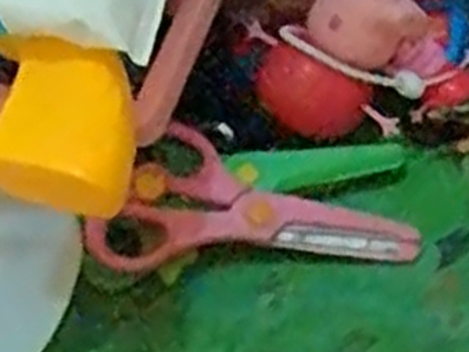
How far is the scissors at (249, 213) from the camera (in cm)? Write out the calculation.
Edge pixels: (84, 247), (419, 232)
Real span parallel to the image plane ~ 13.1 cm
Apparent span = sqrt((419 - 84)**2 + (247 - 232)**2) = 335 px
Focal length ~ 1060 px
Depth = focal length * real span / apparent span = 1060 * 13.1 / 335 = 41.5 cm
